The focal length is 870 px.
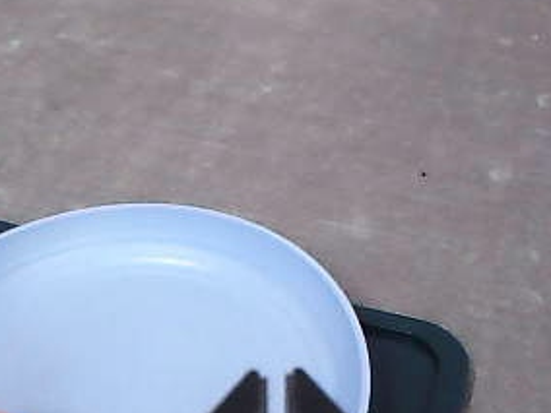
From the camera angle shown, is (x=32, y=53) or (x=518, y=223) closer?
(x=518, y=223)

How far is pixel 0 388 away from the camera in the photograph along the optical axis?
0.36m

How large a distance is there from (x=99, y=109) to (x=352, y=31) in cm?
18.9

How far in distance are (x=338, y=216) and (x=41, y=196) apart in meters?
0.16

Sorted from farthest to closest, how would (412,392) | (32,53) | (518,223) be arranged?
(32,53), (518,223), (412,392)

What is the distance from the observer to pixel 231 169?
48.9 cm

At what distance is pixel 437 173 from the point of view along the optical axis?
48.4 centimetres

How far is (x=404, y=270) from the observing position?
425 millimetres

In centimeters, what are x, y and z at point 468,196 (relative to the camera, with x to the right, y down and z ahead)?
(10.3, -0.5, 46.8)

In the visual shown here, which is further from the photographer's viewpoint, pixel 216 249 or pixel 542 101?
pixel 542 101

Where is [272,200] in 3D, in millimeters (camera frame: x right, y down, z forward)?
(-2, -3, 467)

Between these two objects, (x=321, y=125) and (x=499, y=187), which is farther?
(x=321, y=125)

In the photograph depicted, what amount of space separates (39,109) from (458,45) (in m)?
0.28

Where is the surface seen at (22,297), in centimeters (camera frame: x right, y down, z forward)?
(-11.2, 4.0, 39.1)

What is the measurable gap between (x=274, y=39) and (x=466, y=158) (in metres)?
0.18

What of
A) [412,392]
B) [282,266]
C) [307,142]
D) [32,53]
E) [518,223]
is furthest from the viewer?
[32,53]

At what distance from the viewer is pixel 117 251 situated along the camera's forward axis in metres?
0.41

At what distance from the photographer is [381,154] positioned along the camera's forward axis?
49.9 centimetres

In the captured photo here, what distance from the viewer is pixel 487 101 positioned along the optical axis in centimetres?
54.0

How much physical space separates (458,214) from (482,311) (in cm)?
6.9

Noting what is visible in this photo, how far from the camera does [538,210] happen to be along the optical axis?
1.506 feet

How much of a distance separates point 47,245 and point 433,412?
0.19 meters

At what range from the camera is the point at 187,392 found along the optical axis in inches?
14.09
